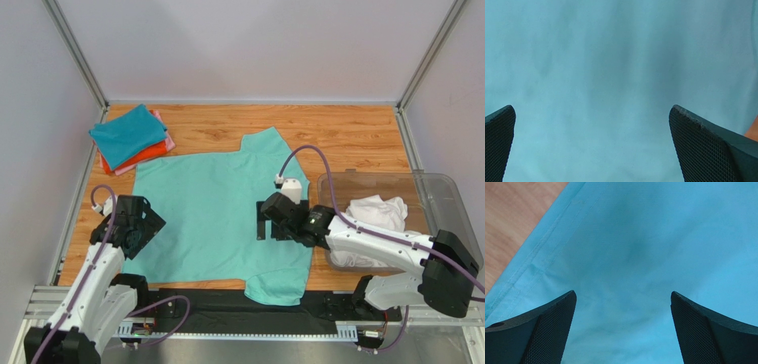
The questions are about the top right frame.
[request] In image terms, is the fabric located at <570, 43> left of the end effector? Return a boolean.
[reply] True
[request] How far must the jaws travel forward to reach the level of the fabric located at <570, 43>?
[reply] 3.2 in ahead.
